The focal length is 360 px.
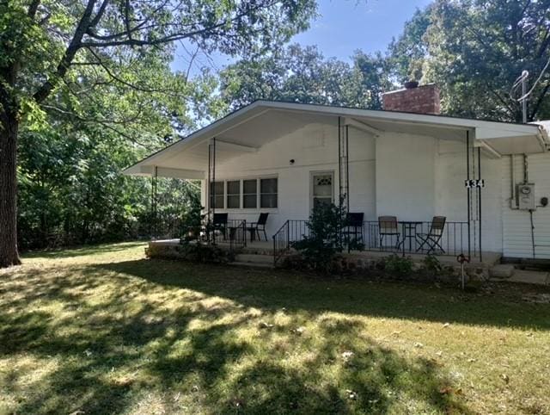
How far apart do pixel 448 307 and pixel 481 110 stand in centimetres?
1769

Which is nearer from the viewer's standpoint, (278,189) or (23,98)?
(23,98)

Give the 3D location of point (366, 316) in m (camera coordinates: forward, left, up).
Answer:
(4.55, -1.16, -1.37)

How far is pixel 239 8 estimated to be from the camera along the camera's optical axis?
934 centimetres

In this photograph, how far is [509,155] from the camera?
753cm

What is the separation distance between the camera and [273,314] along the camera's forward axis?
4.70m

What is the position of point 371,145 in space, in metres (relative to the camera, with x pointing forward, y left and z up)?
(9.00, -2.42, 1.56)

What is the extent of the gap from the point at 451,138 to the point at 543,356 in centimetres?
534

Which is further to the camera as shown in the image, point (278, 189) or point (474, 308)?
point (278, 189)

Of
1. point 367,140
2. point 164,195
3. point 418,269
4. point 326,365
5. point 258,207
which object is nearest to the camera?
point 326,365

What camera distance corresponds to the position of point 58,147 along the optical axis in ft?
42.9

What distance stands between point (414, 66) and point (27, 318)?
25.2 m

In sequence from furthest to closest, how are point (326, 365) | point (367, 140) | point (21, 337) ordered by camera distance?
point (367, 140)
point (21, 337)
point (326, 365)

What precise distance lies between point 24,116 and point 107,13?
4.09 meters

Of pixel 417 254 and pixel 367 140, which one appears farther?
pixel 367 140

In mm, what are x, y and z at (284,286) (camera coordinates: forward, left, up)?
(6324, -158, -1381)

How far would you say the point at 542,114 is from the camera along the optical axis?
17.0 m

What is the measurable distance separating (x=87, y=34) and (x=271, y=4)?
4.73 meters

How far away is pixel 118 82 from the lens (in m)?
10.4

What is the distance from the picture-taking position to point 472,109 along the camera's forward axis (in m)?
18.9

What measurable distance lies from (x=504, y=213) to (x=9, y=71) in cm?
1138

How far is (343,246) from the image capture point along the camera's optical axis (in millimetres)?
7555

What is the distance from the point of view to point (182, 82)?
10.9 m
